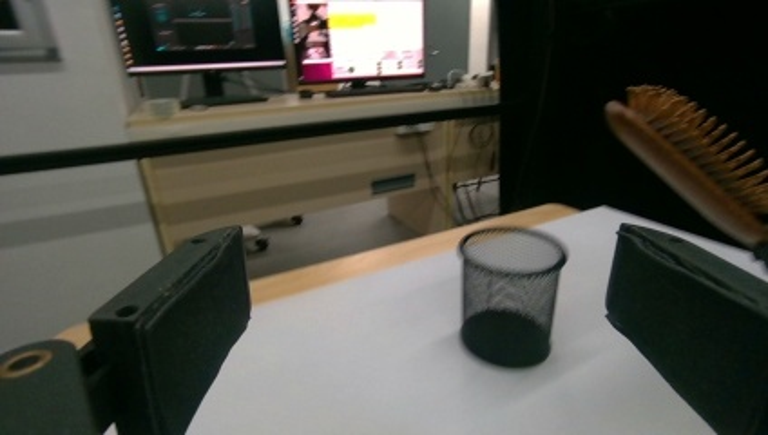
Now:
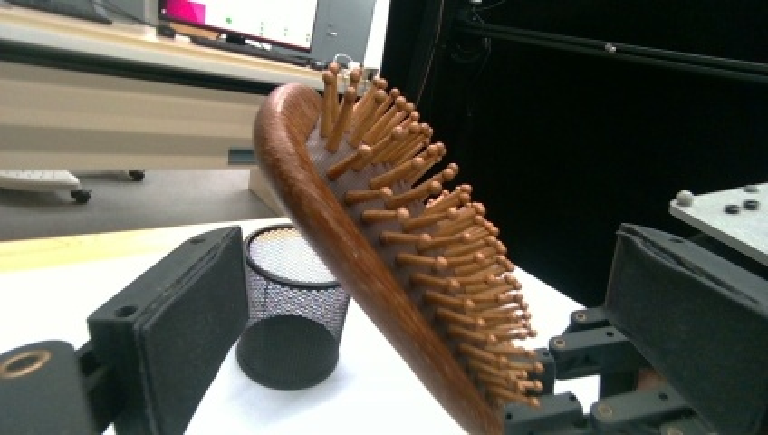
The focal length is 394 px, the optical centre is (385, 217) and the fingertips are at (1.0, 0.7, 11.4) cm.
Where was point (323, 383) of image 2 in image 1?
[543, 364]
